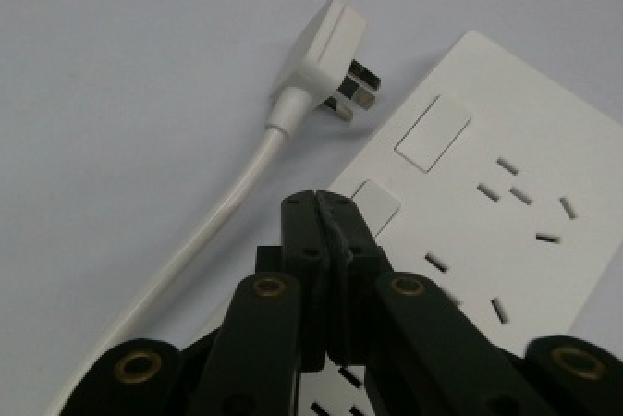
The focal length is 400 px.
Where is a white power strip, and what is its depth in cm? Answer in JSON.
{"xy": [500, 180], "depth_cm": 13.5}
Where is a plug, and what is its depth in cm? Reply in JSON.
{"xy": [322, 71], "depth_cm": 13.6}
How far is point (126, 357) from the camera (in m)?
0.06
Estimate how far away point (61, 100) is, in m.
0.17
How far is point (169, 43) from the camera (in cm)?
17.6
